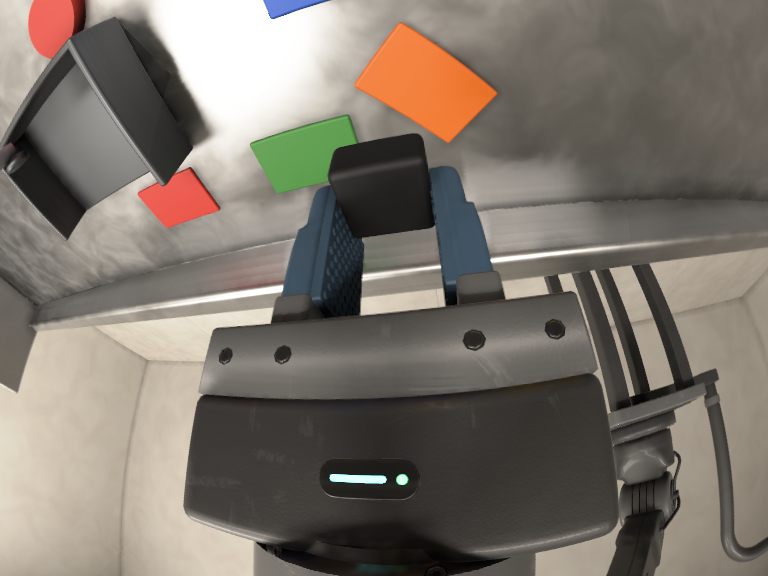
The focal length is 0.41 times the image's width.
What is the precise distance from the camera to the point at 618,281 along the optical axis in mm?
1602

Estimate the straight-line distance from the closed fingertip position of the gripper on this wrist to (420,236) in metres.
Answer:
0.166

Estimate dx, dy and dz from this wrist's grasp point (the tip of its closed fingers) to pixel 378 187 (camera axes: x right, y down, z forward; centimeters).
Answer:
(-0.5, -0.2, -2.5)

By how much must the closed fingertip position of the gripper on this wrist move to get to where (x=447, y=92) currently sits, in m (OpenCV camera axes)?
(0.043, -0.110, 0.069)

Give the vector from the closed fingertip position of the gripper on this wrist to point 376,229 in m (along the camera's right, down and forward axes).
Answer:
(-0.006, 0.009, -0.008)

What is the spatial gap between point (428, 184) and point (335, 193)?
0.032 m

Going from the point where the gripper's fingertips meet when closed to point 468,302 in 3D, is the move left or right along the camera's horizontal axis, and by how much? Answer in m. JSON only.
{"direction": "right", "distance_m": 0.016}

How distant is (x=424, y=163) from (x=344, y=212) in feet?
0.114

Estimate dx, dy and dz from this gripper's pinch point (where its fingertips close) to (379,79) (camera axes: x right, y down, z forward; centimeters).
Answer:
(-0.7, -11.5, 6.2)

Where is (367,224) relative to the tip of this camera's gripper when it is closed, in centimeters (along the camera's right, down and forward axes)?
(-1.0, 0.8, -1.0)

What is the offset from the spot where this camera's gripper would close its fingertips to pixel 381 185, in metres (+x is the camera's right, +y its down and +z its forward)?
(-0.004, -0.002, -0.026)

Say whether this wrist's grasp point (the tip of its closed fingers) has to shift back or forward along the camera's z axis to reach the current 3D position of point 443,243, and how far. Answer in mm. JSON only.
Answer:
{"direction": "back", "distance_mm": 40}

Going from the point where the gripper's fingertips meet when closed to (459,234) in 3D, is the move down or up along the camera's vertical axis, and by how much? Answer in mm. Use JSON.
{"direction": "down", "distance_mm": 17}

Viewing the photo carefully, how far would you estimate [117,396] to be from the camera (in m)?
2.443

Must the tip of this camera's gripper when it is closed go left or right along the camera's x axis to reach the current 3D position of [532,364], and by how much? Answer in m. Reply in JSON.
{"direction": "right", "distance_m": 0.026}

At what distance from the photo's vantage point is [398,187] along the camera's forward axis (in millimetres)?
102

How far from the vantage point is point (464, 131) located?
22.8cm

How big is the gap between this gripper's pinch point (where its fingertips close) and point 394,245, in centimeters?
16.4

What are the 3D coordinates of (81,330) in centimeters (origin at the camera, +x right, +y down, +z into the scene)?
(-306.9, 43.1, 213.3)

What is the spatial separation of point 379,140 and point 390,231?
0.115 feet
